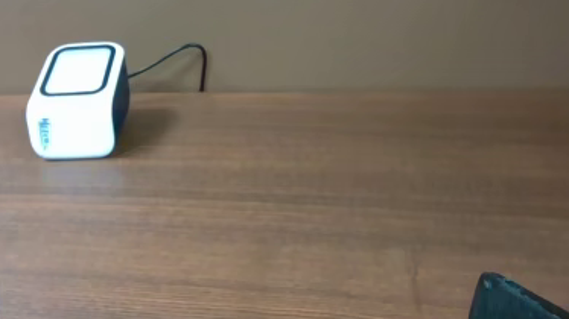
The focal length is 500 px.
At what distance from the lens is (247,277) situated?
35.2 centimetres

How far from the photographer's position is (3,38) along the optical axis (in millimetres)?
601

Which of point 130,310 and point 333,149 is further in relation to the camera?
point 333,149

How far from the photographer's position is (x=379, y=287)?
34.4 cm

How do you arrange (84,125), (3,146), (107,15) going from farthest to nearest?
(107,15) → (3,146) → (84,125)

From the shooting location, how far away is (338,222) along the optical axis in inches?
15.83

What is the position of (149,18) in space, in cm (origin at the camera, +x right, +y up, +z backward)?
(-16.5, 17.3, -58.1)

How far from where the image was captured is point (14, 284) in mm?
344

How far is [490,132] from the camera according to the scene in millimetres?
520

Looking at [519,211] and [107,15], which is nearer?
[519,211]

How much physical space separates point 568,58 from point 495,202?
0.28 metres

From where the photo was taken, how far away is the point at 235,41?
1.945 ft

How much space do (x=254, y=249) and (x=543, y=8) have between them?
43.0cm

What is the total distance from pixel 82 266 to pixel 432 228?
26.5cm

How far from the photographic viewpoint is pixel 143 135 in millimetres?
528

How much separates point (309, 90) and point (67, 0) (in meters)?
0.32

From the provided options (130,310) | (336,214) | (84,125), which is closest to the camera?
(130,310)

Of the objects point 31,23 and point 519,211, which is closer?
point 519,211

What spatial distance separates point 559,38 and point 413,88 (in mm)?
166

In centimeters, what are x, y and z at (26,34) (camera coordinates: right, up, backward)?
(-33.4, 16.2, -59.6)

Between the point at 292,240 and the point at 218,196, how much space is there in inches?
3.39

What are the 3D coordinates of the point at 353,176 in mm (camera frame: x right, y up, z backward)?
(61, -15, -456)

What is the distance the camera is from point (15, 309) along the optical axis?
32.6 cm
